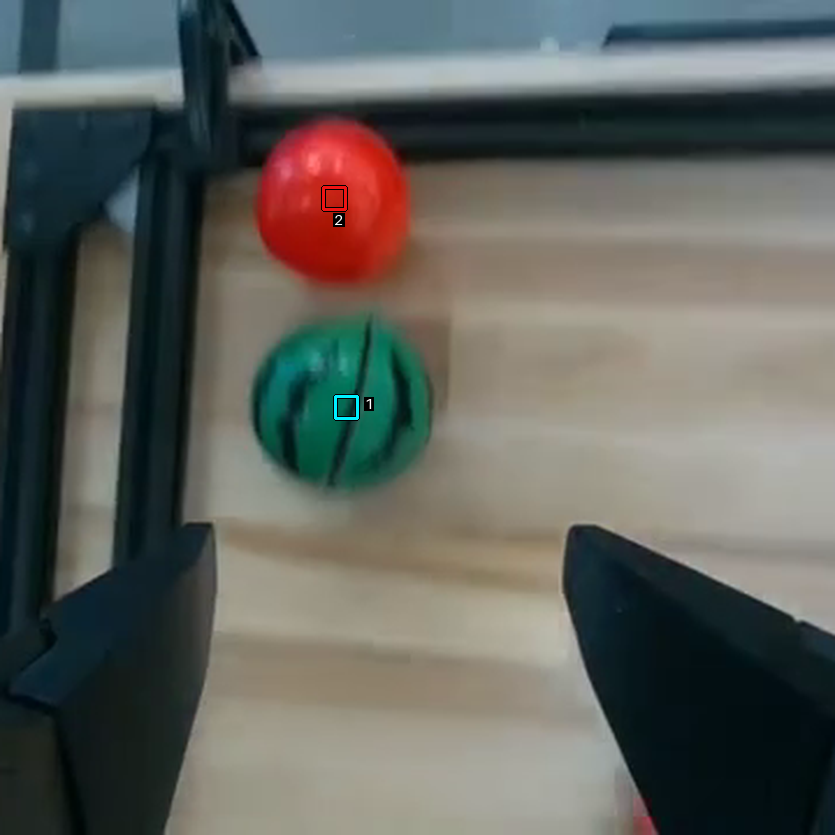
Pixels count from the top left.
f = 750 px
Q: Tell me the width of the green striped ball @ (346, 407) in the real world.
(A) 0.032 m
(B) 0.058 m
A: (B) 0.058 m
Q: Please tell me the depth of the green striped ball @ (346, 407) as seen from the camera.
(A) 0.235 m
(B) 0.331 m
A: (A) 0.235 m
